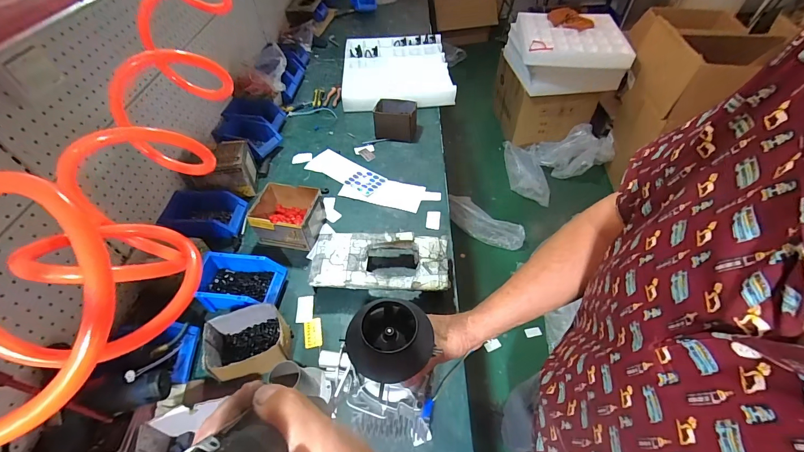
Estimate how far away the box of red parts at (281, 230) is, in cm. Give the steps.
Opposite edges: (247, 217), (325, 217)
Real size ≈ 20.5 cm
Apparent size = 325 - 247 = 78 px
Focal length ≈ 340 px
Depth = focal length × real size / apparent size = 340 × 20.5 / 78 = 89.4 cm
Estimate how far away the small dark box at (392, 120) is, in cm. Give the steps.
Opposite edges: (373, 120), (416, 120)
Real size ≈ 15.2 cm
Apparent size = 416 - 373 = 43 px
Depth = focal length × real size / apparent size = 340 × 15.2 / 43 = 120.2 cm
